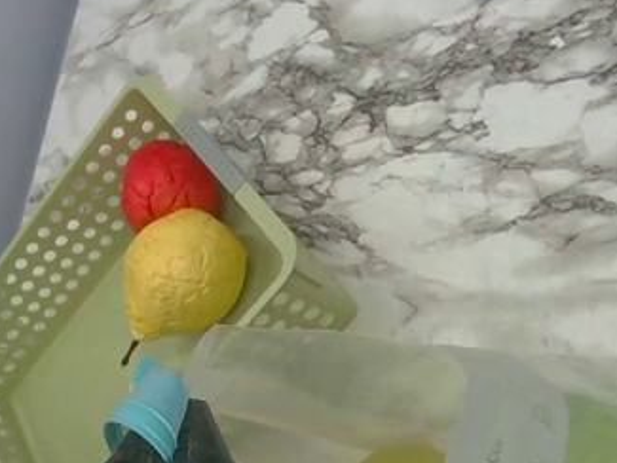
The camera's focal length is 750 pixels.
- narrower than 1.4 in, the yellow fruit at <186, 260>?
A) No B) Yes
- A
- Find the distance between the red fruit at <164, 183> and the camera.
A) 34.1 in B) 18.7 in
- B
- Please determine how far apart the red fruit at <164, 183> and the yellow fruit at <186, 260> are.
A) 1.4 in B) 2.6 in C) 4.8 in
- B
